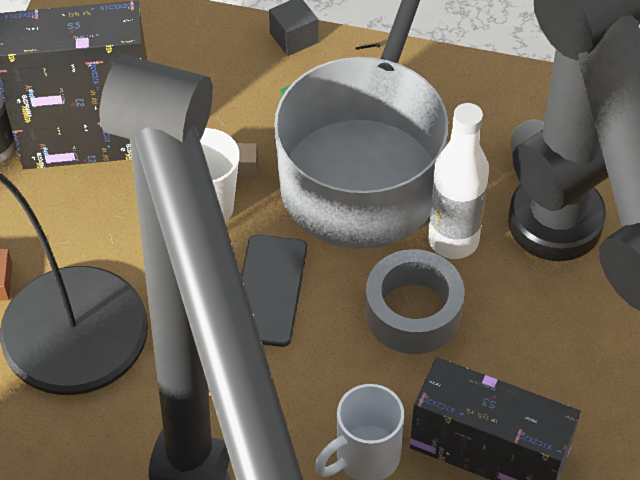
Does the gap between the lens and the block at column 293, row 26 exceed 4.2 metres?
[A] Yes [B] No

[B] No

So how far is the phone at column 274, row 285 from the block at column 293, row 26?
[A] 0.18 metres [B] 0.37 metres

[B] 0.37 metres

How much distance lies between the box at column 490, row 425 and the spot at pixel column 123, row 427, point to point?
[A] 0.40 metres [B] 0.28 metres [C] 0.59 metres

[A] 0.40 metres

What is the depth value of the mug at column 370, row 423?
[A] 0.79 metres [B] 1.67 metres [C] 0.18 metres [D] 0.38 metres

[B] 1.67 metres

Give me the range from the camera to the phone at column 274, row 285.
[A] 1.25 metres [B] 1.78 metres [C] 0.88 metres [D] 0.62 metres

[B] 1.78 metres

Give the depth of the box at column 490, row 425 relative to the camera.
[A] 3.21 metres [B] 1.57 metres

[B] 1.57 metres

Can you tell how far the spot at pixel column 405, row 173 is from the camera?
[A] 1.87 metres [B] 1.30 metres

[A] 1.87 metres

Distance of the spot at pixel column 545, row 212 from the lens?
[A] 0.85 metres [B] 1.77 metres

[B] 1.77 metres

